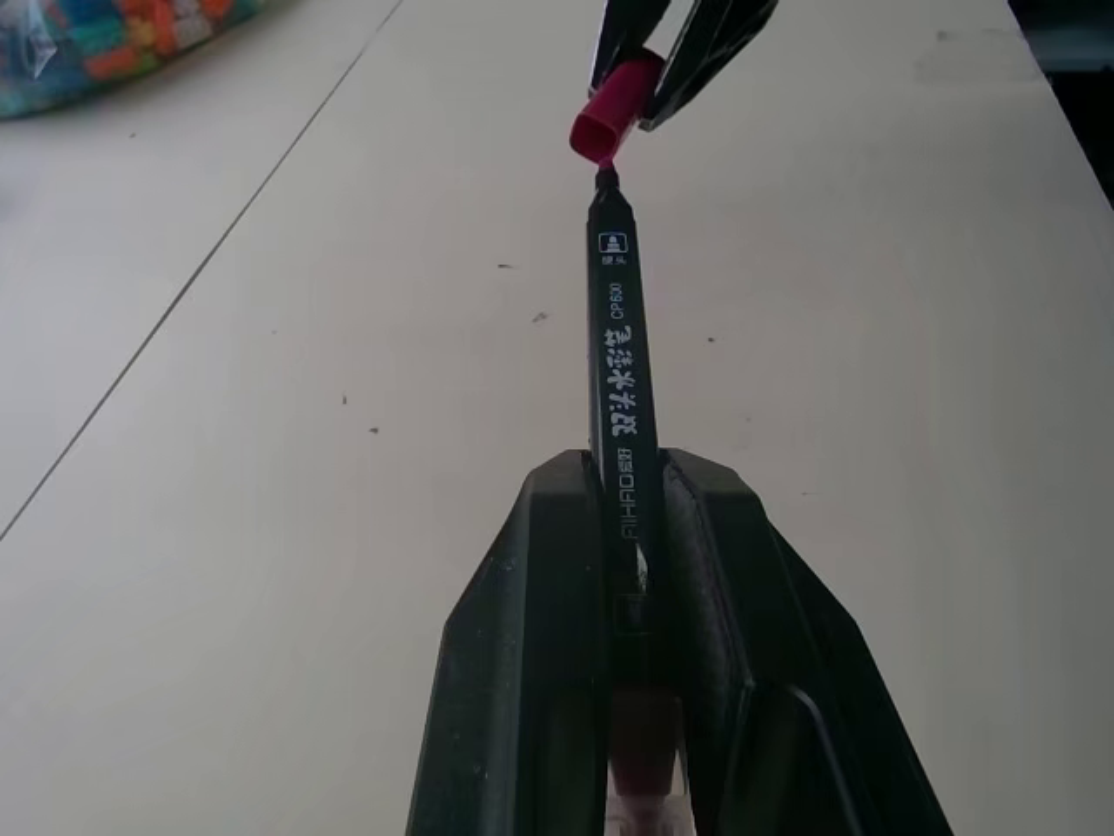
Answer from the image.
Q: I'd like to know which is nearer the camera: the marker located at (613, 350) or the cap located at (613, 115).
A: It looks like the marker is nearer.
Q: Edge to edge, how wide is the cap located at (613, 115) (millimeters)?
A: Maybe 10 mm.
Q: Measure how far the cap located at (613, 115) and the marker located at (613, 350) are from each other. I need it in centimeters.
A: That's roughly 5.7 cm.
